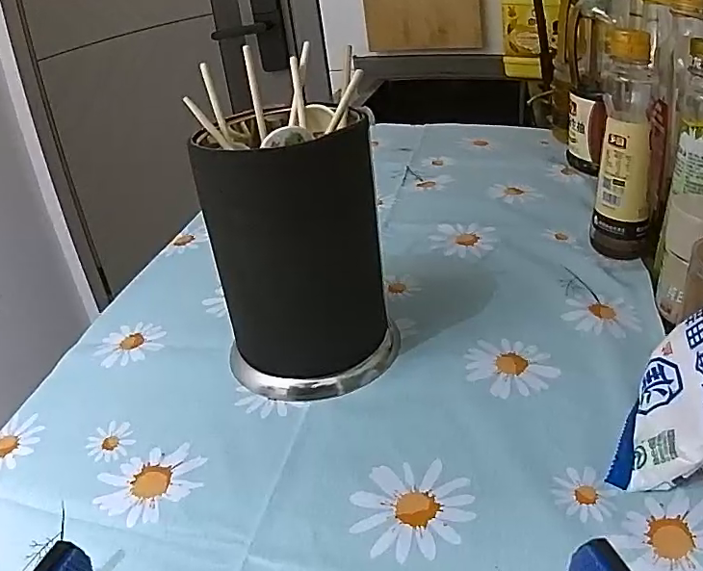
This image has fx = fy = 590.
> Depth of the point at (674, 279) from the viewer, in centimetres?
about 37.9 cm
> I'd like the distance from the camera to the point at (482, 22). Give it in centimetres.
about 119.4 cm
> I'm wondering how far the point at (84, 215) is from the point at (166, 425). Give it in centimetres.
about 161.2 cm
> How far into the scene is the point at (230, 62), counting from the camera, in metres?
about 1.407 m
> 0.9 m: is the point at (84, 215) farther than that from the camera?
yes
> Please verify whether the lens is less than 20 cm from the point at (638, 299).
no
